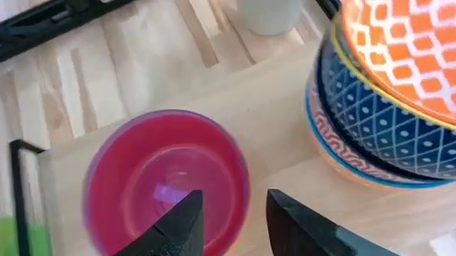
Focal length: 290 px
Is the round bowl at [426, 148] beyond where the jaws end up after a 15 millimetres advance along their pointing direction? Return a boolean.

True

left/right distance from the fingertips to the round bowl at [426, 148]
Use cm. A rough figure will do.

That's 9 centimetres right.

